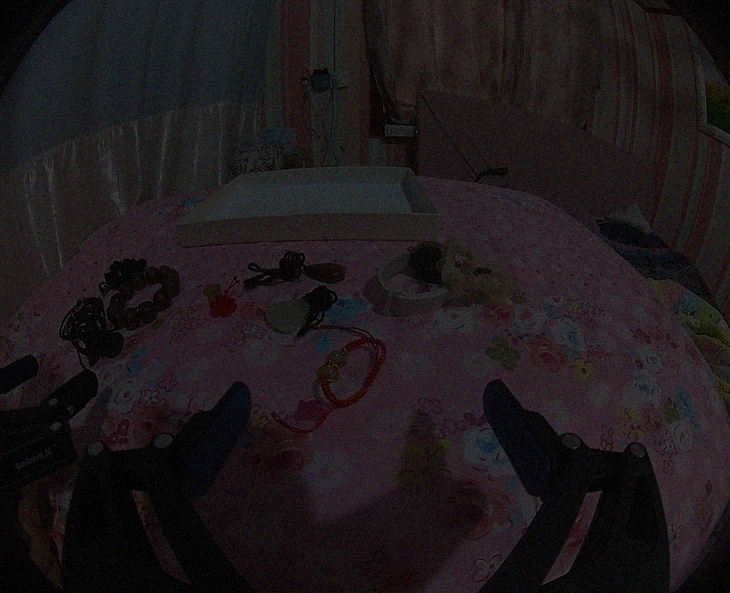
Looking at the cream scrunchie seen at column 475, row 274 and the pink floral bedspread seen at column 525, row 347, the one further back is the cream scrunchie.
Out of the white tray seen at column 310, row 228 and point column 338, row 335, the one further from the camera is the white tray seen at column 310, row 228.
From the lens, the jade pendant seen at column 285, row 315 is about 8.3 in away.
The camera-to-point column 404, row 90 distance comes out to 43.2 in.
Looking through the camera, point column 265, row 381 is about 6.5 in away.
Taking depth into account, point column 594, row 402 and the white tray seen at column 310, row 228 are 12.5 in apart.
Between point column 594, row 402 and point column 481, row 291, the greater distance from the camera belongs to point column 481, row 291.
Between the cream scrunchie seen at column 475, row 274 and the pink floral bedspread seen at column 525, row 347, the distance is 3.1 in.
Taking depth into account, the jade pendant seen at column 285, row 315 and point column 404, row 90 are 54.7 in apart.
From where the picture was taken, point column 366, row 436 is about 5.5 in away.
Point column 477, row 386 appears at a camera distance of 6.4 in.
